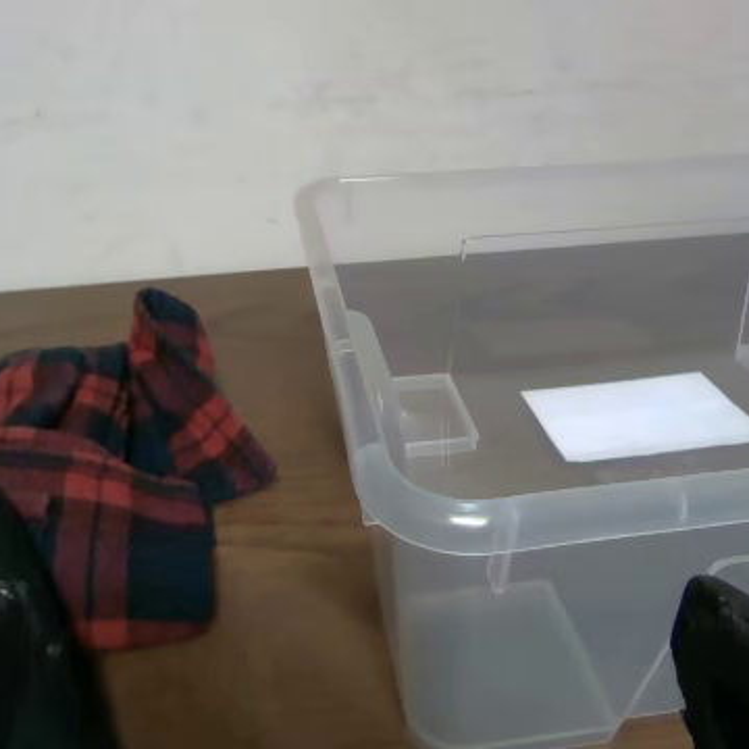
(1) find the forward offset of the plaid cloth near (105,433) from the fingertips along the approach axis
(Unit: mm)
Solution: 220
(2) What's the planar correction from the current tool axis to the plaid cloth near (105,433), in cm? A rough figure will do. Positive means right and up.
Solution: -12, -10
